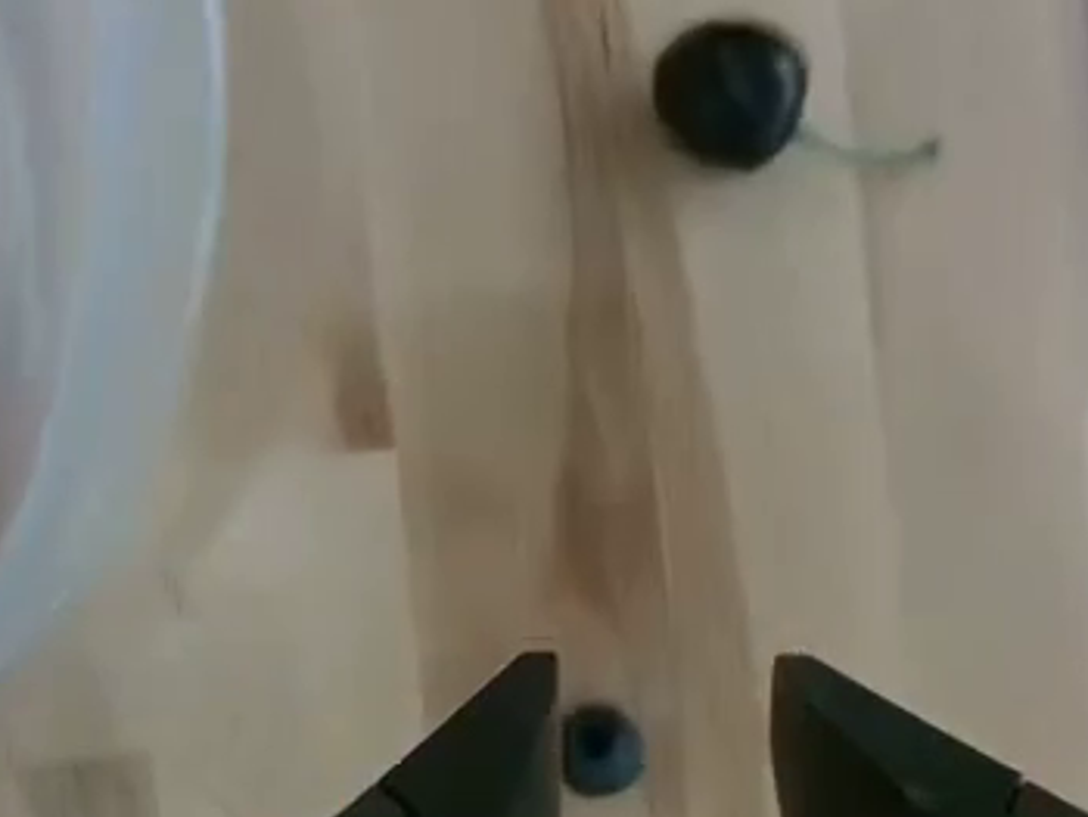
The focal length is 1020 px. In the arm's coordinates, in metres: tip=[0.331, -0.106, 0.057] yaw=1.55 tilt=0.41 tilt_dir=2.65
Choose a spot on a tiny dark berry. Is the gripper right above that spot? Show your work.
Tiny dark berry: pixel (601, 750)
Going straight down, the gripper lands at: (579, 635)
Offset right in the image ≈ 0.003 m
Offset up in the image ≈ -0.020 m
Image right, in the arm's axes = (cos(yaw), sin(yaw)) = (cos(1.55), sin(1.55)) = (0.021, 1.000)
Image up, in the arm's axes = (-sin(yaw), cos(yaw)) = (-1.000, 0.021)
Move = offset right × image right + offset up × image up = 0.003 × (0.021, 1.000) + (-0.020) × (-1.000, 0.021) = (0.020, 0.003) m
Goal = tip + move = (0.331, -0.106) + (0.020, 0.003) = (0.351, -0.103) m
Length of the move = √(0.020² + 0.003²) = 0.02022 m
Lined up (within 0.02 m)? 0.02022 ≥ 0.02, so no
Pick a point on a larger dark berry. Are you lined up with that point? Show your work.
Larger dark berry: pixel (728, 94)
Going straight down, the gripper lands at: (579, 635)
Offset right in the image ≈ 0.021 m
Offset up in the image ≈ 0.088 m
Image right, in the arm's axes = (cos(yaw), sin(yaw)) = (cos(1.55), sin(1.55)) = (0.021, 1.000)
Image up, in the arm's axes = (-sin(yaw), cos(yaw)) = (-1.000, 0.021)
Move = offset right × image right + offset up × image up = 0.021 × (0.021, 1.000) + 0.088 × (-1.000, 0.021) = (-0.088, 0.023) m
Goal = tip + move = (0.331, -0.106) + (-0.088, 0.023) = (0.243, -0.083) m
Length of the move = √((-0.088)² + 0.023²) = 0.091 m
Lined up (within 0.02 m)? 0.091 ≥ 0.02, so no
